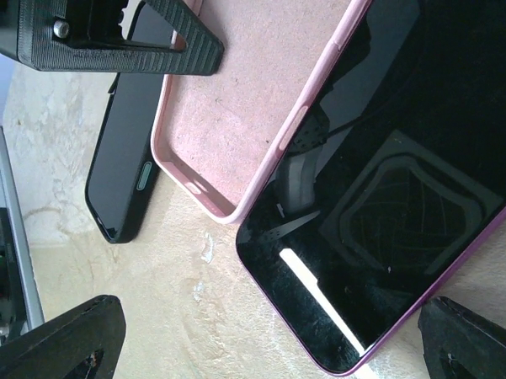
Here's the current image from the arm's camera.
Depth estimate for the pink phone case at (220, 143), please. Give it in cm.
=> 16
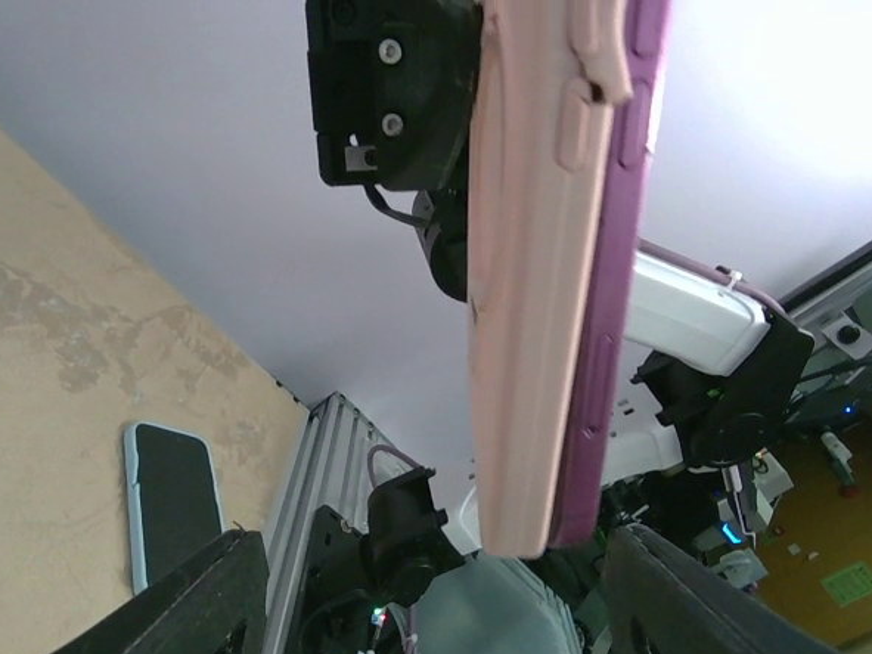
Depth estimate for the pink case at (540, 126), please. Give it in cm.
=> 8
